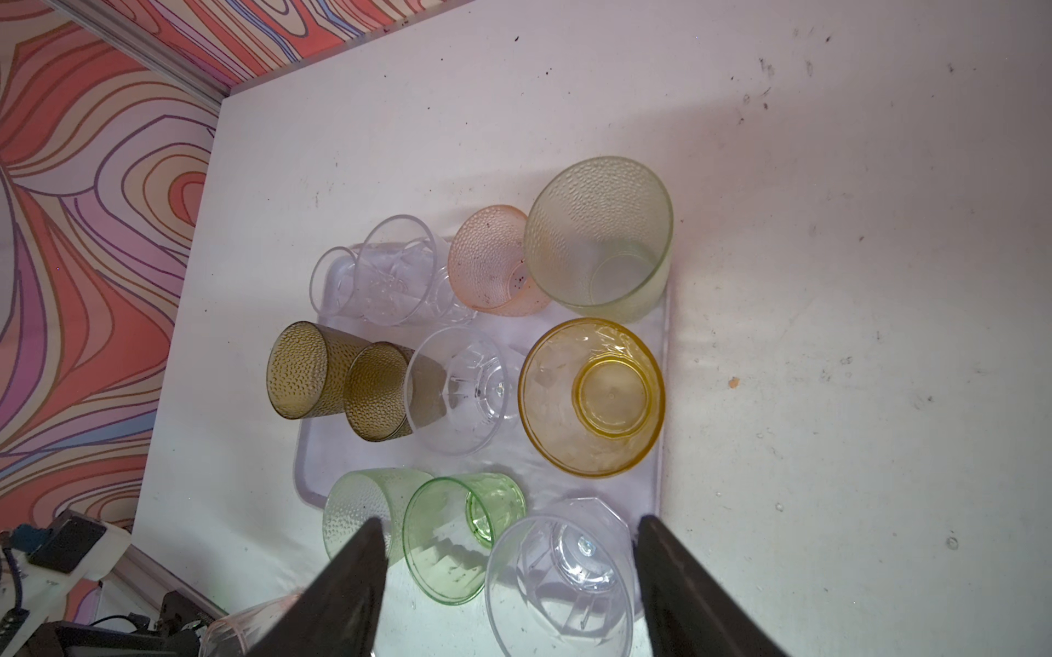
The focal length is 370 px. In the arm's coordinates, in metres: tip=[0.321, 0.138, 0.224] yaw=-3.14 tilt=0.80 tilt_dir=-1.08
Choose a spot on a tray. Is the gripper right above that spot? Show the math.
Tray: at (334, 453)
Spot straight below the gripper: (596, 472)
Gap right in the image ≈ -0.306 m
Gap up in the image ≈ -0.010 m (as if seen from straight overhead; perspective puts the point's pixel above the landing spot)
Image right, in the arm's axes = (cos(yaw), sin(yaw)) = (cos(-3.14), sin(-3.14)) = (-1.000, -0.002)
Image up, in the arm's axes = (-sin(yaw), cos(yaw)) = (0.002, -1.000)
Move = gap right × image right + gap up × image up = -0.306 × (-1.000, -0.002) + (-0.010) × (0.002, -1.000) = (0.306, 0.011) m
New position = tip + move = (0.321, 0.138) + (0.306, 0.011) = (0.627, 0.149) m
Length of the move = √(0.306² + 0.011²) = 0.306 m
Lined up (within 0.02 m)? 0.306 ≥ 0.02, so no
